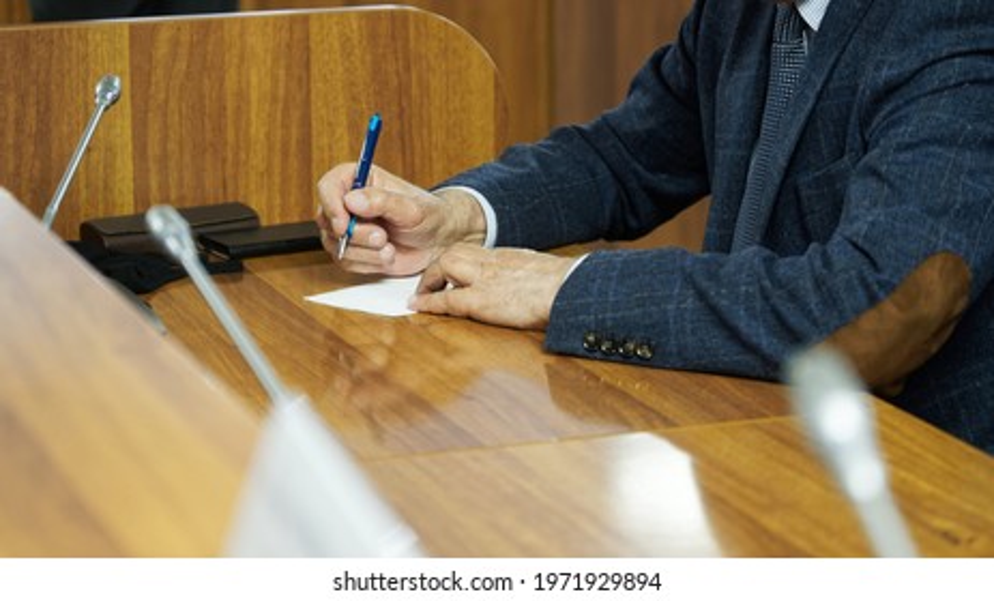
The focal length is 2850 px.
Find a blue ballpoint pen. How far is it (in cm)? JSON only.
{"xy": [361, 172], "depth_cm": 264.3}
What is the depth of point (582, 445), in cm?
213.4
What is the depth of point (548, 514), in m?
1.985
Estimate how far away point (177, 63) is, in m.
2.905
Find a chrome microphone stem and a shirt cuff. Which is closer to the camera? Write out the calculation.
Chrome microphone stem: at (849, 445), depth ≈ 149.3 cm
Shirt cuff: at (486, 213), depth ≈ 274.8 cm
Compare the depths: 149.3 < 274.8
Closer: chrome microphone stem
